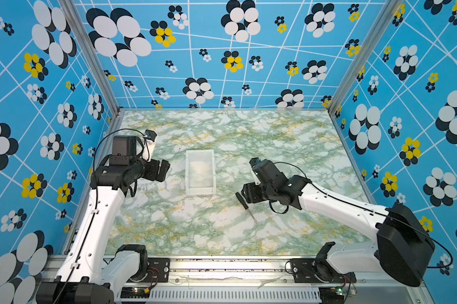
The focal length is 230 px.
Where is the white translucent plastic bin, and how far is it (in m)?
(201, 173), 0.982 m
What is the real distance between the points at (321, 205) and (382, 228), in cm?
12.7
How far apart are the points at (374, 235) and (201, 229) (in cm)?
55.5
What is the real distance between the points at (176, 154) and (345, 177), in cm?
74.6
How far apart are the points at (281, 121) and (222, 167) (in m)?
0.418
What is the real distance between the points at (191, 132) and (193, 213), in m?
0.408
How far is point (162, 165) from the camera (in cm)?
70.4
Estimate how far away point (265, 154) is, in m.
1.049
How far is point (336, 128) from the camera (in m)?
1.198
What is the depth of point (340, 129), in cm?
119.0
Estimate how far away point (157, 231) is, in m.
0.834
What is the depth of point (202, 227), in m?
0.842
